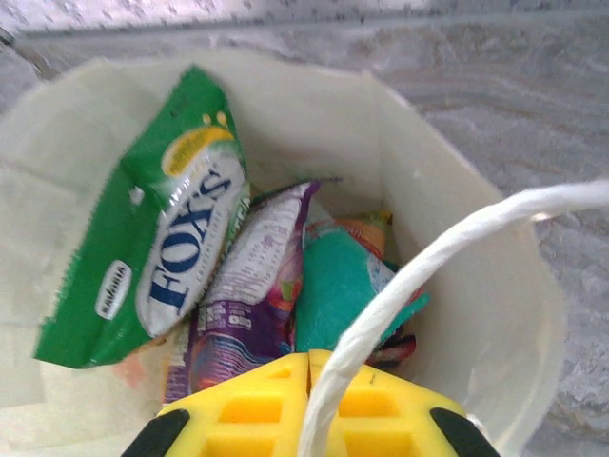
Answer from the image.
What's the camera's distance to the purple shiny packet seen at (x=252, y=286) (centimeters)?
18.6
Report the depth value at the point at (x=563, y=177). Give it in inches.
13.4
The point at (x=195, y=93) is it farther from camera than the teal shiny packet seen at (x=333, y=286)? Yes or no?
no
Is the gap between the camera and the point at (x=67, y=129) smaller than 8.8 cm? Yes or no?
no
